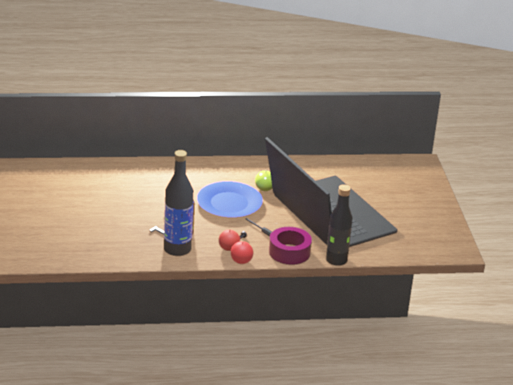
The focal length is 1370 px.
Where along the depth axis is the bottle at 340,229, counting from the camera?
About 3.63 m from the camera.
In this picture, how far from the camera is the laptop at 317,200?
Somewhere near 3.69 m.
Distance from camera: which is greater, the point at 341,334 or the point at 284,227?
The point at 341,334, it's more distant.
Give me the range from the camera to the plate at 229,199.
Depth: 3.94 m.
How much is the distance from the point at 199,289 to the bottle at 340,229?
~0.99 m
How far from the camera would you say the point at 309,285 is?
Maybe 4.55 m.
